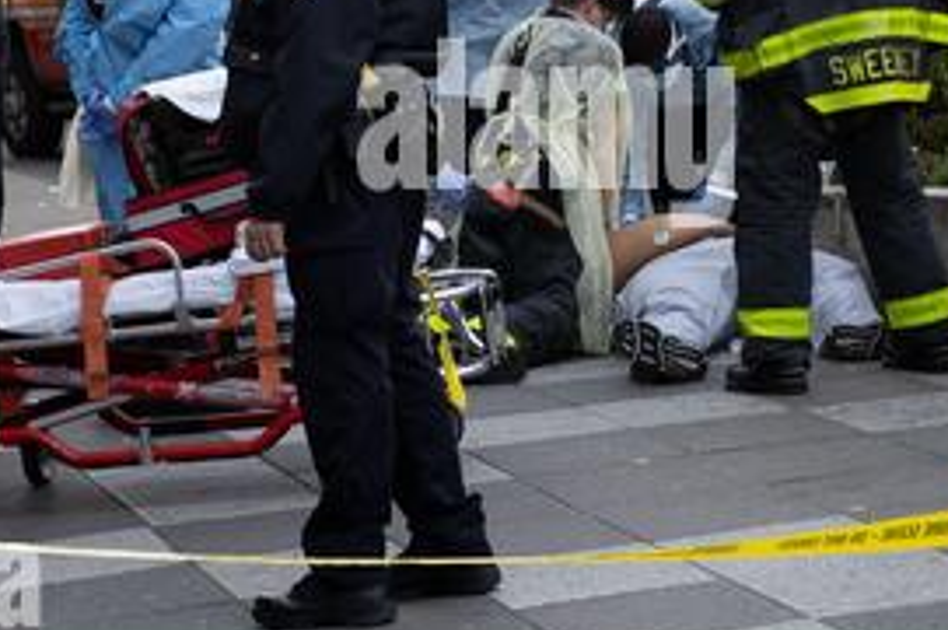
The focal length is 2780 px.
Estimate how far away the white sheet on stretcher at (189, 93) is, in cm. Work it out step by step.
Edges: (141, 92), (227, 71)
Physical size: about 24.6 cm
Apparent size = sqrt((227 - 141)^2 + (92 - 71)^2) = 89 px
Distance = focal length * physical size / apparent size = 2780 * 24.6 / 89 = 768.4 cm
